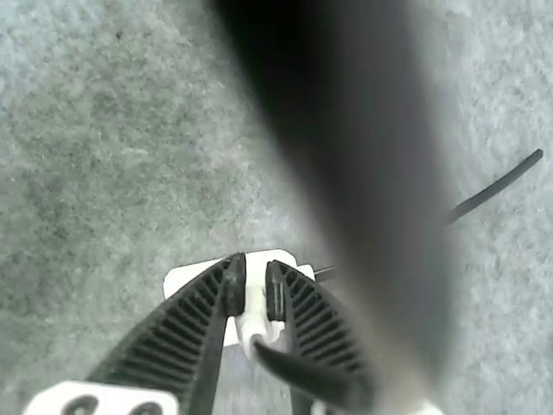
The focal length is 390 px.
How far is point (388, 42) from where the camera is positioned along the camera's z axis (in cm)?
17.5

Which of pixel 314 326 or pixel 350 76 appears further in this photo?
pixel 350 76

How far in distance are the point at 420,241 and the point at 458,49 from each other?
0.091m

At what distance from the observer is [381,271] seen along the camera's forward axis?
0.174 meters

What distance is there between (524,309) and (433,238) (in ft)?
0.199

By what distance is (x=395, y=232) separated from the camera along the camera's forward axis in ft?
0.576

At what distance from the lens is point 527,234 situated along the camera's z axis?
0.190 metres

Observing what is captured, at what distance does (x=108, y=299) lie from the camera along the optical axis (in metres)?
0.151

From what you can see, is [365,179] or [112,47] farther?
[365,179]

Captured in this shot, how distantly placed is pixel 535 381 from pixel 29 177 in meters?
0.243

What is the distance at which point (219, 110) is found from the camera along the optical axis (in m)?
0.159

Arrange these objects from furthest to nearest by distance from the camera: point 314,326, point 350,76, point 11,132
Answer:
point 350,76 > point 11,132 > point 314,326

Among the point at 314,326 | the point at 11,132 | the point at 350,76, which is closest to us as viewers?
the point at 314,326

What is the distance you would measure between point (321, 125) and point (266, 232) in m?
0.052

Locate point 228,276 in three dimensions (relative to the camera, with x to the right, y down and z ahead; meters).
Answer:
(-0.017, 0.020, 0.115)

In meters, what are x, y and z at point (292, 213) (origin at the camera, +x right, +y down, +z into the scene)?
(0.003, 0.002, 0.166)

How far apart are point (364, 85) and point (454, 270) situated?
3.72 inches

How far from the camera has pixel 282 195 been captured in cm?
16.5

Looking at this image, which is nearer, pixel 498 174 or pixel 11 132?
pixel 11 132

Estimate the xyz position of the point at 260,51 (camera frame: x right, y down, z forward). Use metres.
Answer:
(-0.010, -0.065, 0.163)

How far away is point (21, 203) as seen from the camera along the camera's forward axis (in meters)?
0.145

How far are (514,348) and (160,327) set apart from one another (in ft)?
0.573

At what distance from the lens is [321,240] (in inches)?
6.64
